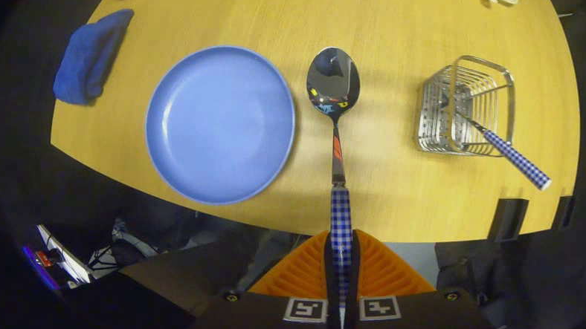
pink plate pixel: Not found
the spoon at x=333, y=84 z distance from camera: 16.3 centimetres
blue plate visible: YES
